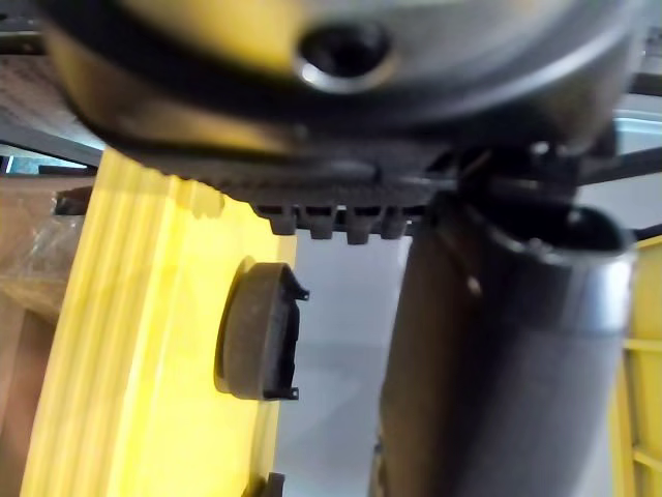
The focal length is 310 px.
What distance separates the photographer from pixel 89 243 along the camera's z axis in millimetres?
161

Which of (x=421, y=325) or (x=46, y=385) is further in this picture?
(x=46, y=385)

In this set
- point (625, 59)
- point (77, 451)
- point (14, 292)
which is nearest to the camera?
point (625, 59)

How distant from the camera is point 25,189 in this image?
36.6 cm

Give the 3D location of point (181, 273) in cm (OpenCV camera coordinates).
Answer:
(-10.2, 0.5, 19.3)

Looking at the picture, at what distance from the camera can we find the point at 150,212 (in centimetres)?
16.7

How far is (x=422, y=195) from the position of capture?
6.4 cm

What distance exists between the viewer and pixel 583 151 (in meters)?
0.048

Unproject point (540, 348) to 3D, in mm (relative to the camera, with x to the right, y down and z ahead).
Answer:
(26, 11, 42)

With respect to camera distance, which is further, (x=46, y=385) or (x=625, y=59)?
(x=46, y=385)

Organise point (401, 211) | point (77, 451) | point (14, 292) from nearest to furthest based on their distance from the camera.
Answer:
point (401, 211)
point (77, 451)
point (14, 292)

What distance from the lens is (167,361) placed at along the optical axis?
7.29 inches

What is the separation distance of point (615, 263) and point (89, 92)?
0.245 ft

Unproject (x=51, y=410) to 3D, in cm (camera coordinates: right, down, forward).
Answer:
(-14.8, 7.2, 15.2)

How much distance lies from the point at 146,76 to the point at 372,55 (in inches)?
1.16

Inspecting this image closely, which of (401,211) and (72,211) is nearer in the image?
(401,211)

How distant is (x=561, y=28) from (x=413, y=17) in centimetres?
1.8

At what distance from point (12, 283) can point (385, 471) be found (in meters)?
0.440

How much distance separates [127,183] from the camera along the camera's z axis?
0.543ft

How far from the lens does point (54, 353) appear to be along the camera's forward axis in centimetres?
15.6

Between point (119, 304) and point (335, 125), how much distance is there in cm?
16.8

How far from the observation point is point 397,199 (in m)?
0.068

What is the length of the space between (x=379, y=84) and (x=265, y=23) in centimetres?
1.6
